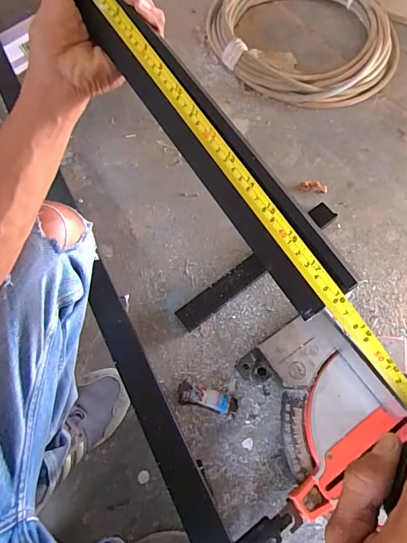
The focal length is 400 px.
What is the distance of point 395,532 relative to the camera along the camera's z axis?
18.3 centimetres

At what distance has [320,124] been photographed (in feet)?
2.942

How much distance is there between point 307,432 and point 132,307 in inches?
14.62

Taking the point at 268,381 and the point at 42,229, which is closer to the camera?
the point at 42,229

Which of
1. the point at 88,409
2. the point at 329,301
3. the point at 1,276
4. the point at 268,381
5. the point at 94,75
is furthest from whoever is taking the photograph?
the point at 268,381

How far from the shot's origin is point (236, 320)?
747 mm

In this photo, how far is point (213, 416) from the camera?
68.6 cm

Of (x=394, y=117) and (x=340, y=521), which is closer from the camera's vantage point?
(x=340, y=521)

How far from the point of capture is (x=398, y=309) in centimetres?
74.0

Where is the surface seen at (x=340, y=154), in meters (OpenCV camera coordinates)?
(0.300, -0.256, 0.865)

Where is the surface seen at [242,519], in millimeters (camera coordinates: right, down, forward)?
(60, 382, 628)

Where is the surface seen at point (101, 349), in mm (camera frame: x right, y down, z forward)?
(-182, 138, 726)

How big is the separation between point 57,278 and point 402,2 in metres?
1.141

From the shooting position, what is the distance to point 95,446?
665 mm

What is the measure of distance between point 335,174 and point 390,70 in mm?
314

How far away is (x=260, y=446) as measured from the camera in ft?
2.187

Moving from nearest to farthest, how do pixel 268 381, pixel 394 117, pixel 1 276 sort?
pixel 1 276
pixel 268 381
pixel 394 117

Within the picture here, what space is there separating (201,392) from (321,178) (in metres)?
0.508

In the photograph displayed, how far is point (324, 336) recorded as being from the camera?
0.650m

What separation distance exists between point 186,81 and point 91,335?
1.759ft

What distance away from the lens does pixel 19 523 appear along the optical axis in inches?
16.86

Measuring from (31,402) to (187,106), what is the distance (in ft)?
1.143

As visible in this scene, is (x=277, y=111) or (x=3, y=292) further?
(x=277, y=111)
